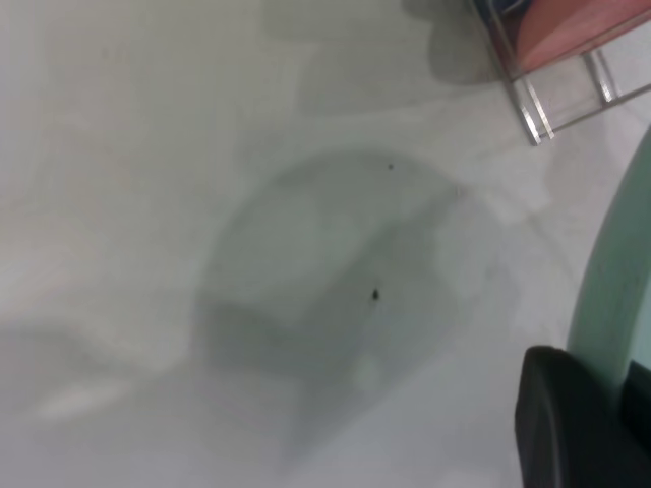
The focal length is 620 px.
- the surface at x=305, y=437 distance from lens (mm): 263
- the surface at x=203, y=105 camera depth (mm): 265
- the surface at x=8, y=331/the surface at x=204, y=130 farther from lens: surface at x=204, y=130
